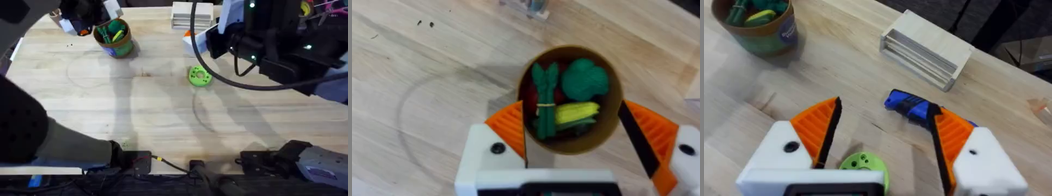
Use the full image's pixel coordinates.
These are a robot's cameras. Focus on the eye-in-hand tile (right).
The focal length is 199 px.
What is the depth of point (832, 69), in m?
0.443
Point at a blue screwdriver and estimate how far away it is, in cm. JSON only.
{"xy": [910, 106], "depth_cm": 38.1}
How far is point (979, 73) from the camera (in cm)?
47.6
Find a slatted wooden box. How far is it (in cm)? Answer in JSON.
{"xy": [927, 49], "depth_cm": 42.8}
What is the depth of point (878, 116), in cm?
40.2
